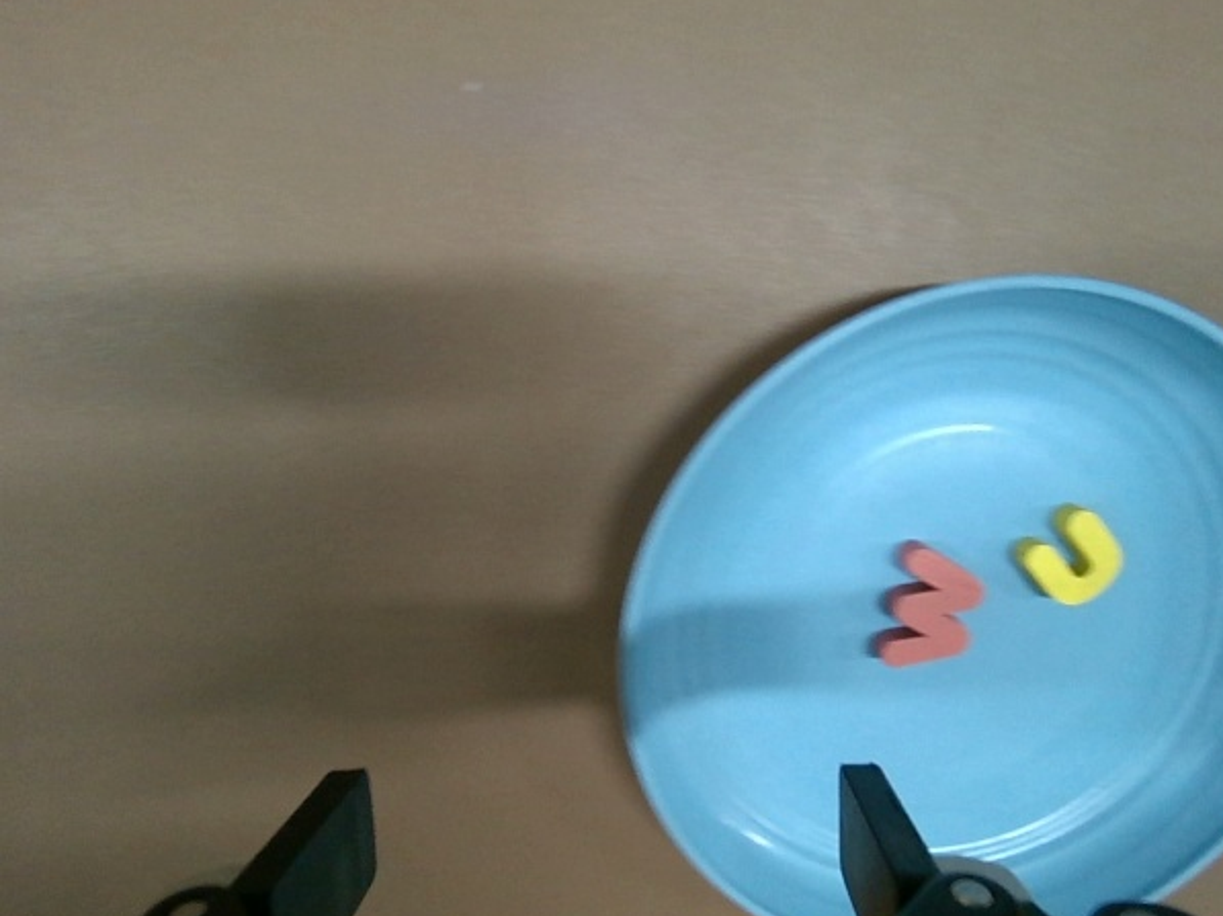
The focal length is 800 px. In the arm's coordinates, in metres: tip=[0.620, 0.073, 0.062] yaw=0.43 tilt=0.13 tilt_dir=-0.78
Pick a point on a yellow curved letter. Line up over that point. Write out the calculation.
Yellow curved letter: pixel (1094, 574)
Spot straight below the gripper: (609, 646)
Error right in the picture ≈ 0.134 m
Error up in the picture ≈ 0.022 m
Picture right, in the arm's axes = (cos(yaw), sin(yaw)) = (cos(0.43), sin(0.43)) = (0.909, 0.417)
Picture up, in the arm's axes = (-sin(yaw), cos(yaw)) = (-0.417, 0.909)
Move = error right × picture right + error up × picture up = 0.134 × (0.909, 0.417) + 0.022 × (-0.417, 0.909) = (0.113, 0.076) m
Goal = tip + move = (0.620, 0.073) + (0.113, 0.076) = (0.733, 0.149) m
Length of the move = √(0.113² + 0.076²) = 0.136 m
Lined up before moving (within 0.02 m)? 0.136 ≥ 0.02, so no
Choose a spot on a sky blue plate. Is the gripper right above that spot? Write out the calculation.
Sky blue plate: pixel (984, 611)
Spot straight below the gripper: (609, 646)
Error right in the picture ≈ 0.107 m
Error up in the picture ≈ 0.009 m
Picture right, in the arm's axes = (cos(yaw), sin(yaw)) = (cos(0.43), sin(0.43)) = (0.909, 0.417)
Picture up, in the arm's axes = (-sin(yaw), cos(yaw)) = (-0.417, 0.909)
Move = error right × picture right + error up × picture up = 0.107 × (0.909, 0.417) + 0.009 × (-0.417, 0.909) = (0.094, 0.053) m
Goal = tip + move = (0.620, 0.073) + (0.094, 0.053) = (0.714, 0.126) m
Length of the move = √(0.094² + 0.053²) = 0.108 m
Lined up (within 0.02 m)? 0.108 ≥ 0.02, so no
